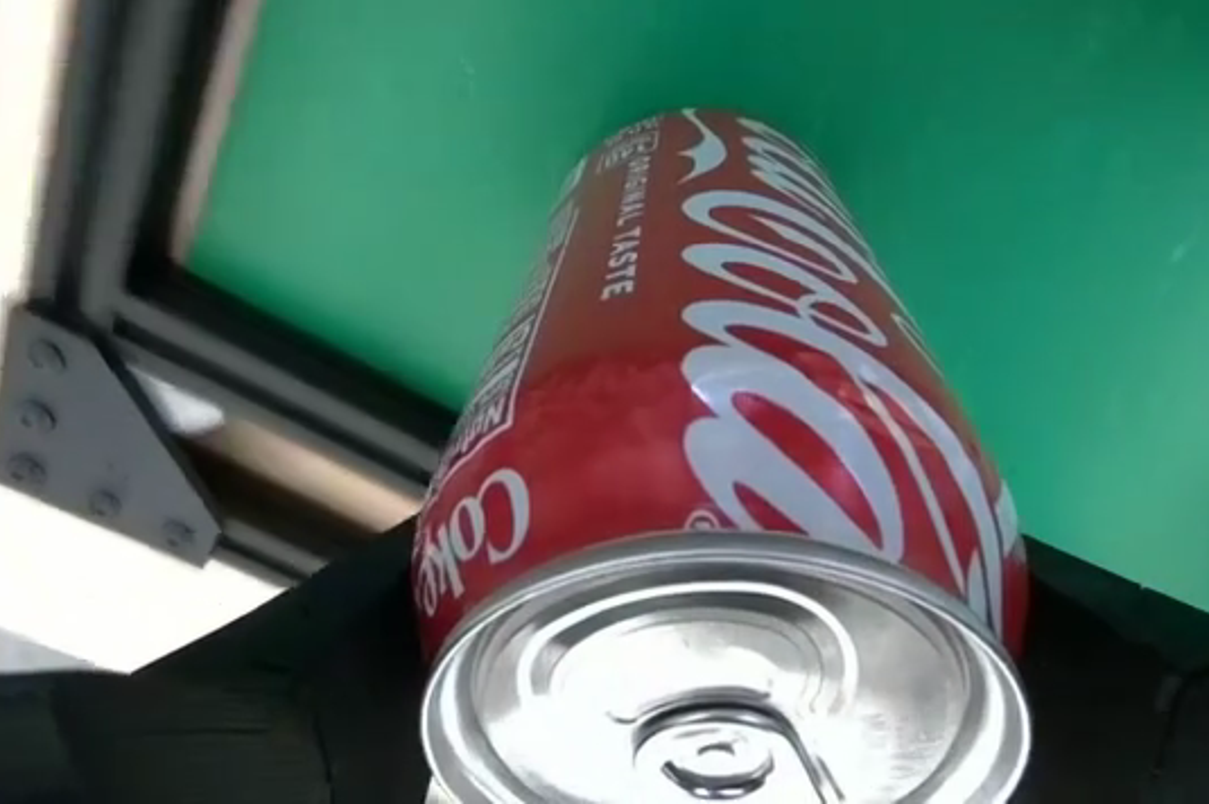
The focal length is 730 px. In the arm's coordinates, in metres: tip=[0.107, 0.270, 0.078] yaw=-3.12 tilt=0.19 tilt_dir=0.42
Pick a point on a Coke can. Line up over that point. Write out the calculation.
Coke can: at (733, 464)
Where the gripper would land: (694, 532)
Error right in the image ~ 0.006 m
Error up in the image ~ 0.028 m
Image right, in the arm's axes = (cos(yaw), sin(yaw)) = (cos(-3.12), sin(-3.12)) = (-1.000, -0.022)
Image up, in the arm's axes = (-sin(yaw), cos(yaw)) = (0.022, -1.000)
Move = error right * image right + error up * image up = 0.006 * (-1.000, -0.022) + 0.028 * (0.022, -1.000) = (-0.005, -0.028) m
New position = tip + move = (0.107, 0.270) + (-0.005, -0.028) = (0.102, 0.242) m
Distance to move = sqrt((-0.005)**2 + (-0.028)**2) = 0.028 m
Lined up to begin with (within 0.02 m)? 0.028 >= 0.02, so no
